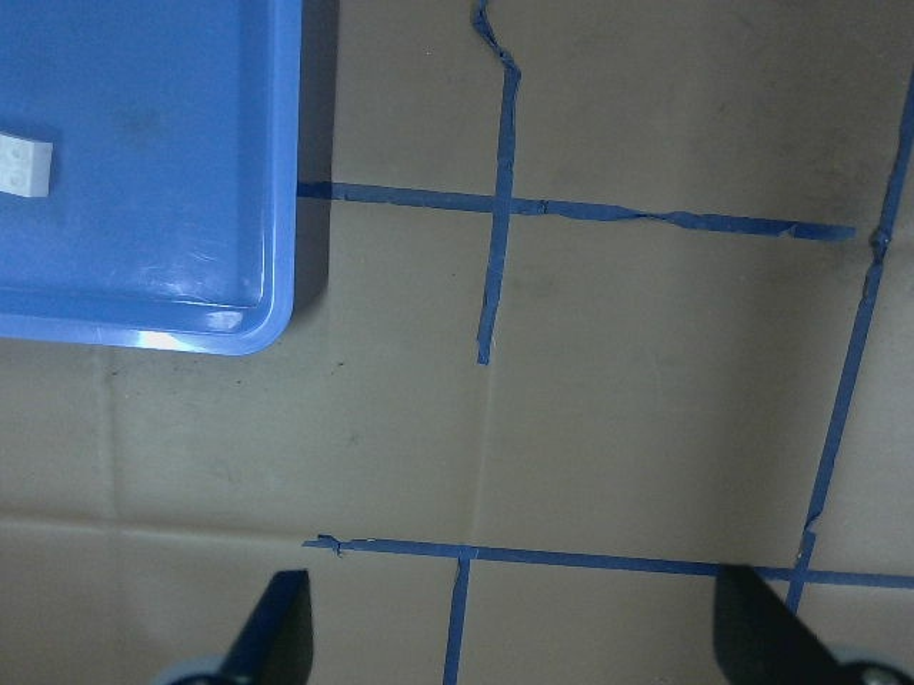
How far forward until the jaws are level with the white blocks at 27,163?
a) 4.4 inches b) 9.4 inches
b) 9.4 inches
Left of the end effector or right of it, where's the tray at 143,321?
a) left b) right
a) left
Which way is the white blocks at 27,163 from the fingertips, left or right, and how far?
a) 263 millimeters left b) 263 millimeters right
a) 263 millimeters left
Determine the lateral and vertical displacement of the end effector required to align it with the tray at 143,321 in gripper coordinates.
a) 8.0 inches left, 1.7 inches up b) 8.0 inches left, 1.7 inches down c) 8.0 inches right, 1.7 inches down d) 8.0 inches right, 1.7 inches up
a) 8.0 inches left, 1.7 inches up
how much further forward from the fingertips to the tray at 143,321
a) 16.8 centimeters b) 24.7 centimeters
b) 24.7 centimeters
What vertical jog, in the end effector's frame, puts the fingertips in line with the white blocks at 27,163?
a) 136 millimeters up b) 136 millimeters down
a) 136 millimeters up
